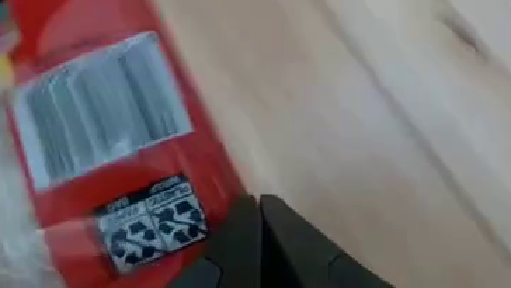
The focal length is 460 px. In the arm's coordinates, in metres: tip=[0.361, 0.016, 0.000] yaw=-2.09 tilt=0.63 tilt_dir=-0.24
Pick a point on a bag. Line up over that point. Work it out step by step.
Bag: pixel (66, 122)
Spot straight below the gripper: (256, 219)
Gap right in the picture ≈ -0.046 m
Gap up in the picture ≈ 0.024 m
Picture right, in the arm's axes = (cos(yaw), sin(yaw)) = (cos(-2.09), sin(-2.09)) = (-0.496, -0.868)
Picture up, in the arm's axes = (-sin(yaw), cos(yaw)) = (0.868, -0.496)
Move = gap right × picture right + gap up × picture up = -0.046 × (-0.496, -0.868) + 0.024 × (0.868, -0.496) = (0.044, 0.028) m
New position = tip + move = (0.361, 0.016) + (0.044, 0.028) = (0.405, 0.044) m
Length of the move = √(0.044² + 0.028²) = 0.052 m
Lined up to begin with (within 0.02 m)? 0.052 ≥ 0.02, so no
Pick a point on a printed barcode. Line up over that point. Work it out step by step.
Printed barcode: pixel (104, 111)
Spot straight below the gripper: (256, 219)
Gap right in the picture ≈ -0.036 m
Gap up in the picture ≈ 0.027 m
Picture right, in the arm's axes = (cos(yaw), sin(yaw)) = (cos(-2.09), sin(-2.09)) = (-0.496, -0.868)
Picture up, in the arm's axes = (-sin(yaw), cos(yaw)) = (0.868, -0.496)
Move = gap right × picture right + gap up × picture up = -0.036 × (-0.496, -0.868) + 0.027 × (0.868, -0.496) = (0.041, 0.018) m
New position = tip + move = (0.361, 0.016) + (0.041, 0.018) = (0.402, 0.034) m
Length of the move = √(0.041² + 0.018²) = 0.045 m
Lined up to begin with (within 0.02 m)? 0.045 ≥ 0.02, so no
